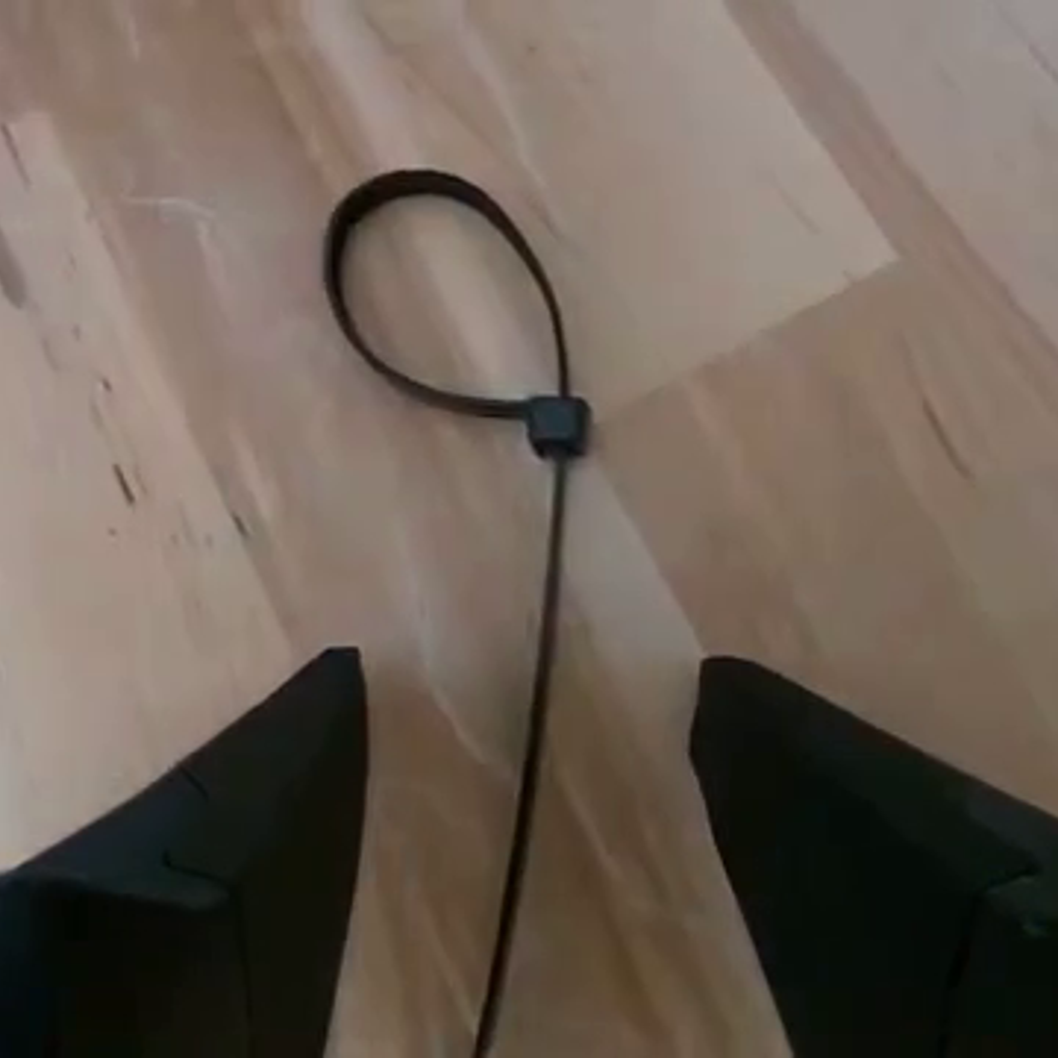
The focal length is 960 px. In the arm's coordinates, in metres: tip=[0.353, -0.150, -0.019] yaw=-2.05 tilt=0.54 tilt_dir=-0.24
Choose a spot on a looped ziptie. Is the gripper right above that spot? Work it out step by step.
Looped ziptie: pixel (539, 427)
Spot straight below the gripper: (548, 704)
Offset right in the picture: about 0.001 m
Offset up in the picture: about 0.029 m
Picture right, in the arm's axes = (cos(yaw), sin(yaw)) = (cos(-2.05), sin(-2.05)) = (-0.461, -0.887)
Picture up, in the arm's axes = (-sin(yaw), cos(yaw)) = (0.887, -0.461)
Move = offset right * picture right + offset up * picture up = 0.001 * (-0.461, -0.887) + 0.029 * (0.887, -0.461) = (0.025, -0.014) m
Target = tip + move = (0.353, -0.150) + (0.025, -0.014) = (0.378, -0.164) m
Length of the move = sqrt(0.025^2 + (-0.014)^2) = 0.029 m
Lined up (within 0.02 m)? 0.029 >= 0.02, so no
